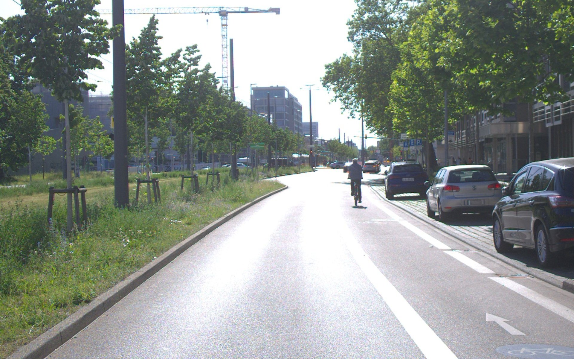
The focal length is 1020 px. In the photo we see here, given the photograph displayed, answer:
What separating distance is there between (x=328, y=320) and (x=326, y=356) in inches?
77.2

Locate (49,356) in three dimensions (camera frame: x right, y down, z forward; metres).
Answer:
(-1.83, 1.40, 7.97)

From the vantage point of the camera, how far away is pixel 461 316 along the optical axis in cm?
1082

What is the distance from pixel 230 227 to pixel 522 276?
10714 millimetres

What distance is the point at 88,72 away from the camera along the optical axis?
19.5 m

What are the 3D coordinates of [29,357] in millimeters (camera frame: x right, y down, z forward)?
(-1900, 1341, 7618)

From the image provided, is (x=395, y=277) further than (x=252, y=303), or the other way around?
(x=395, y=277)

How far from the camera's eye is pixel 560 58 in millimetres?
29399

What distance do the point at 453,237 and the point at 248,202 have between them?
15.4m

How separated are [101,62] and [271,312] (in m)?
9.87

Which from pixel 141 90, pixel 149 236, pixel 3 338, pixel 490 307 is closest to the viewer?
pixel 3 338

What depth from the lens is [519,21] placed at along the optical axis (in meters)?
28.1

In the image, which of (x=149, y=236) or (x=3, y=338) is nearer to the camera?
(x=3, y=338)

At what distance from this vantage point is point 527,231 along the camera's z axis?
673 inches

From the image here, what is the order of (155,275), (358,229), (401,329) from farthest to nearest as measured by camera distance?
(358,229) → (155,275) → (401,329)

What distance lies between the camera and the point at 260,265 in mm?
16074

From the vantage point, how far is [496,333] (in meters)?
9.74

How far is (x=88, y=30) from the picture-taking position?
63.0 feet

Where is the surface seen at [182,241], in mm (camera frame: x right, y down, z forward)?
(-1922, 1212, 19135)

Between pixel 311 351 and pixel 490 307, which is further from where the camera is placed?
pixel 490 307

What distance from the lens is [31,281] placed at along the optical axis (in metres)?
11.3

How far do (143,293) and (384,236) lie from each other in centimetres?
1085

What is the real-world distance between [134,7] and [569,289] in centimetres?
1462
